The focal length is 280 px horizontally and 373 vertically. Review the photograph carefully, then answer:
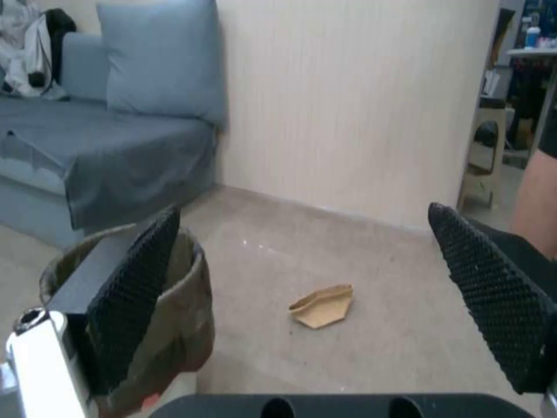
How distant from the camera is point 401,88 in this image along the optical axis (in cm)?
121.3

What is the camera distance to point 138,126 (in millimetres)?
1231

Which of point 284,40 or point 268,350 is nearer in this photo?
point 268,350

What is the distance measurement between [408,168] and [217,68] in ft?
3.244

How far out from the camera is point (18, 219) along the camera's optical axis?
108.5 cm

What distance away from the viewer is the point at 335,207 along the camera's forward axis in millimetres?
1456

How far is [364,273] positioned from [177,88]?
3.550 ft

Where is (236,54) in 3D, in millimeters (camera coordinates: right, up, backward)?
(-218, 575, -1416)

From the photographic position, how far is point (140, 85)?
142.5cm

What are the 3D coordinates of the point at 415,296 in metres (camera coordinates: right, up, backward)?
(0.451, -0.220, -0.942)

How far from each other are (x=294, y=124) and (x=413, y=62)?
0.555 metres

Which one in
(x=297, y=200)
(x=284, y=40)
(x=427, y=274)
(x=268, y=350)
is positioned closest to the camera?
(x=268, y=350)

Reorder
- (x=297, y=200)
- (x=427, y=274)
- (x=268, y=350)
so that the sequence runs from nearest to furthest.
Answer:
(x=268, y=350) < (x=427, y=274) < (x=297, y=200)

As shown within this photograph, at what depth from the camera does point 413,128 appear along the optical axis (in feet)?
4.062

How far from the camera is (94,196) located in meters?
0.923

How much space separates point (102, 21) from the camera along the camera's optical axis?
4.712 feet

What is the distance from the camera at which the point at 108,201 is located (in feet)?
3.188

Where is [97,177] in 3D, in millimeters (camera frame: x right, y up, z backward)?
(-598, 74, -924)

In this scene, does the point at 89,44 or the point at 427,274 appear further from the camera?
the point at 89,44

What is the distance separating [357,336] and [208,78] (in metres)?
1.121

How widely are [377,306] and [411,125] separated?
0.668 m

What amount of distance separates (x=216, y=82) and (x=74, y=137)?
0.655 metres

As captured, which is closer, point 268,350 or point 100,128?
point 268,350
